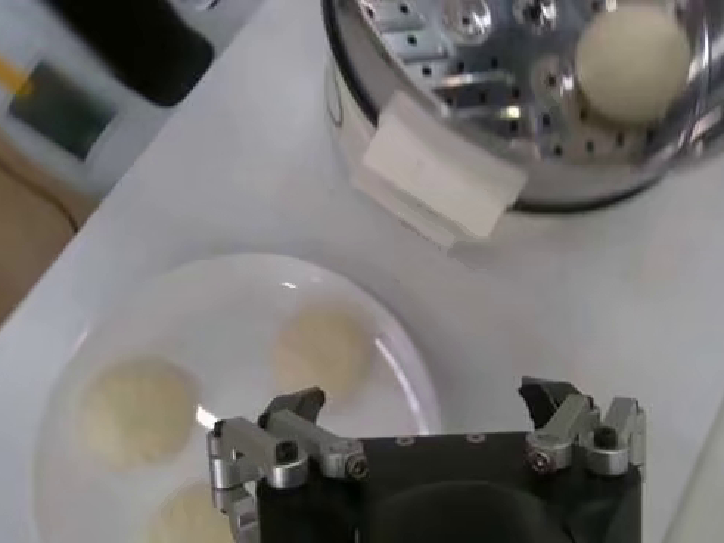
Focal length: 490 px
1. Can you tell me which is farther away, point (56,331) or point (555,232)?
point (555,232)
2. is point (387,47) more distant from the lens than point (317,207)
Reply YES or NO.
NO
3. Work out how far point (336,235) is from the camera's viewpoint. Report lengths in centimetres.
44.7
4. Compute the depth of point (686,83) in camera coordinates. Report lengths in centimetres.
30.5
5. Could you estimate how far point (196,199) is from the camera, in centimetres?
43.4
6. How far would I have to move to get from point (336,235) to point (196,199) in a straight line, in centimetres?
12.5
7. Could you work out the distance between point (387,47) and point (686,83), in centimetres?
20.6
8. For the log: distance between point (317,207) and point (555,232), in centimetres?
23.6
